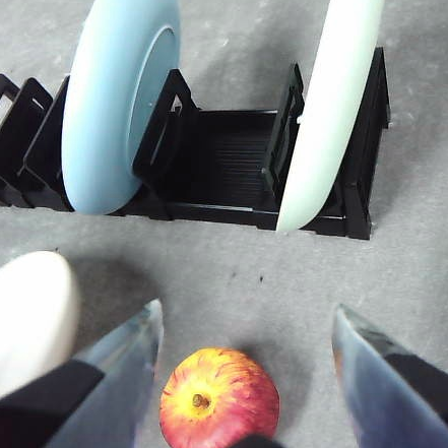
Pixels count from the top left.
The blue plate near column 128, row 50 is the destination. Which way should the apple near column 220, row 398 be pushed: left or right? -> left
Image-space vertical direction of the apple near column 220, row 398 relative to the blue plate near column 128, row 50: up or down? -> down
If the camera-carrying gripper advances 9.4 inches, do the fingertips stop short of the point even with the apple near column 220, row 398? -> No.
